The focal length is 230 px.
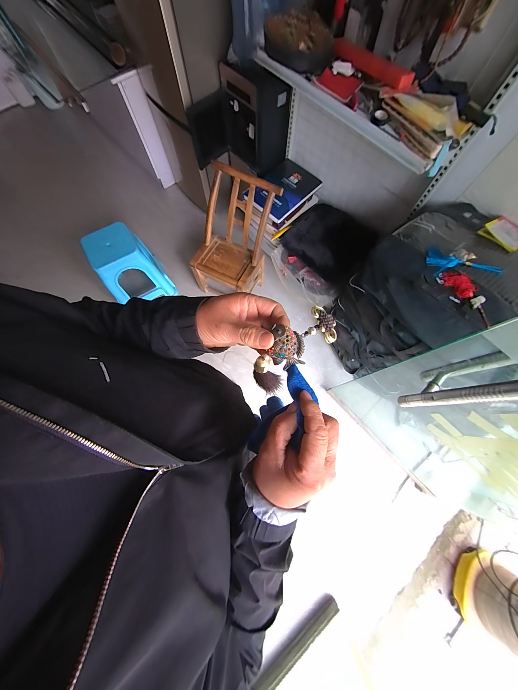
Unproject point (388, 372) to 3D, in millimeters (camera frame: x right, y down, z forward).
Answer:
(812, 176, 1414)

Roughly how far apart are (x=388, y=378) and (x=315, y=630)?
1.352 m

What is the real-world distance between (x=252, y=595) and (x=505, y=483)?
902mm

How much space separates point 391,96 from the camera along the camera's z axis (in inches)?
30.71

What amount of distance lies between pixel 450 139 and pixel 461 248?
0.367 m

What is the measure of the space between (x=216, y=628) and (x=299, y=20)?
1620 mm

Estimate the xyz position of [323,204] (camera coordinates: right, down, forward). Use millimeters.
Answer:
(450, -984, 1577)

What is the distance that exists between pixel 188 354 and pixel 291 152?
1.782 m

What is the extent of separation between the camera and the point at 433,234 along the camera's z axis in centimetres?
95.7

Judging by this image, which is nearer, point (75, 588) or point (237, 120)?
point (75, 588)

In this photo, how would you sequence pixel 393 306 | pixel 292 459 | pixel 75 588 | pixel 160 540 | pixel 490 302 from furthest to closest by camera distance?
pixel 393 306
pixel 490 302
pixel 292 459
pixel 160 540
pixel 75 588

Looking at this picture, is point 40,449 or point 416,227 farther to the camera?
point 416,227

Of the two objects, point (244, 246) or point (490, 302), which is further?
point (244, 246)

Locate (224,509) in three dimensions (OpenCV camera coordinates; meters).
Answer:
(-0.039, 0.186, 0.255)

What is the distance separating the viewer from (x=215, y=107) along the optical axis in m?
1.357

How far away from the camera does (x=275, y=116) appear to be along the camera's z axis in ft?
4.344

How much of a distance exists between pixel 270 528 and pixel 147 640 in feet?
0.429

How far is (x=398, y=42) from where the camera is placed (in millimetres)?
811

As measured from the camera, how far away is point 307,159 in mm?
1517

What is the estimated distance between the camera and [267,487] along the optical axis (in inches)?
9.38

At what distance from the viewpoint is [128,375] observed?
9.80 inches

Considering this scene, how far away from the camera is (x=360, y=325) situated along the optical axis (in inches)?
50.55

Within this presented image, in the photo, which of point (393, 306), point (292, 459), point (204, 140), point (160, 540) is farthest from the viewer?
point (204, 140)
